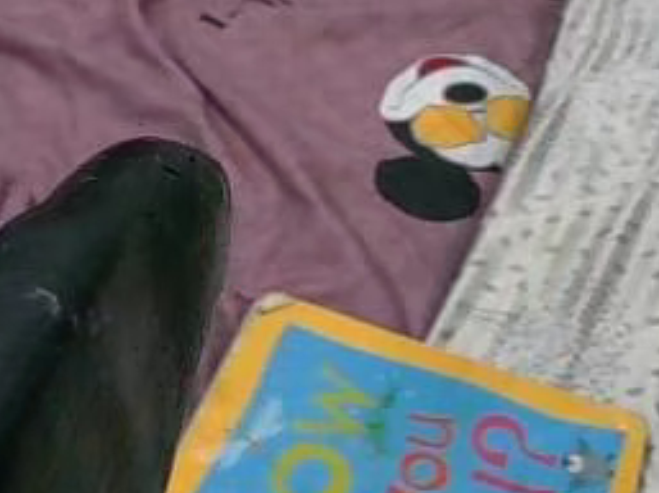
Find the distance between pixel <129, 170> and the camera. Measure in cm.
Close to 9.3 centimeters.
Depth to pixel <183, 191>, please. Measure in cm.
It's 9.5 centimeters away.
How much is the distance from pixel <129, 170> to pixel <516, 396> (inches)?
About 15.4 inches.
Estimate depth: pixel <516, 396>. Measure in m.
Looks like 0.464 meters.
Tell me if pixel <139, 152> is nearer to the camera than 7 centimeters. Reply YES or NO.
NO.
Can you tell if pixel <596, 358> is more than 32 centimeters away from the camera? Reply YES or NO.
YES.
